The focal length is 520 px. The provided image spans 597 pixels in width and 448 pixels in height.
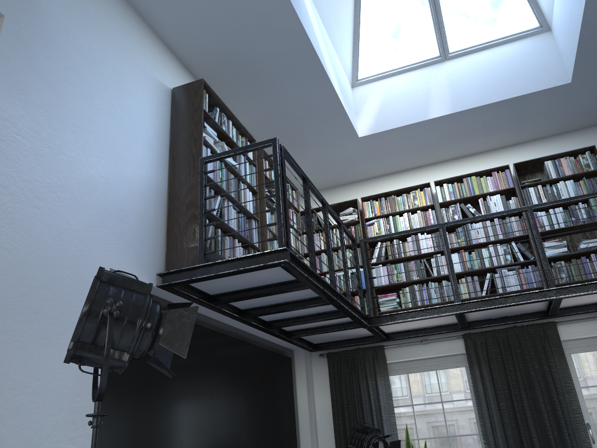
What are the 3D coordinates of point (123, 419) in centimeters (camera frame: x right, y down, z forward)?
(-104, 128, 306)

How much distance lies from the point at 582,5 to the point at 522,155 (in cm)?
217

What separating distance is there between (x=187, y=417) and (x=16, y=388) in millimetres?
1627

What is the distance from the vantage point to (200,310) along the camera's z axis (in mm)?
4084

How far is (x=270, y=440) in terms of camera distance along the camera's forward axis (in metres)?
4.88

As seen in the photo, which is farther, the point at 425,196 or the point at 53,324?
the point at 425,196

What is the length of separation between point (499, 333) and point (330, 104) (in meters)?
2.98

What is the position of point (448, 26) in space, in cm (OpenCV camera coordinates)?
(165, -194, 566)

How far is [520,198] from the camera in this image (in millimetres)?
5906

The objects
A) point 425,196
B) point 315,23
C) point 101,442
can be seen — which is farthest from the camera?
point 425,196

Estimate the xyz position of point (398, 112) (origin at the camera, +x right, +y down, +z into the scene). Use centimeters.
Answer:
(113, -102, 581)

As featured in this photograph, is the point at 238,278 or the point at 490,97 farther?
the point at 490,97

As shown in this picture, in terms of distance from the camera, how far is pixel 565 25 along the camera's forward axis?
499 centimetres

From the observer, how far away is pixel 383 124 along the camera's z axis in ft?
19.1

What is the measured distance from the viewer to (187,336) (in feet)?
6.64

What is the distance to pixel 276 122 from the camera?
18.0 ft

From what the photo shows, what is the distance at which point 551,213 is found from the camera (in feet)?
18.3

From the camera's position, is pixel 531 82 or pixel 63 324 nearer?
pixel 63 324

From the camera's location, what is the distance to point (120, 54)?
144 inches

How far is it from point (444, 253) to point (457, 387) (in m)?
1.45

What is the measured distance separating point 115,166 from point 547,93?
173 inches

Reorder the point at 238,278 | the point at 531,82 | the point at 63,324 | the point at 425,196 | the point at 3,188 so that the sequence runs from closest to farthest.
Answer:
the point at 3,188 → the point at 63,324 → the point at 238,278 → the point at 531,82 → the point at 425,196

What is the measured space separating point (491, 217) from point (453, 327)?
4.46ft
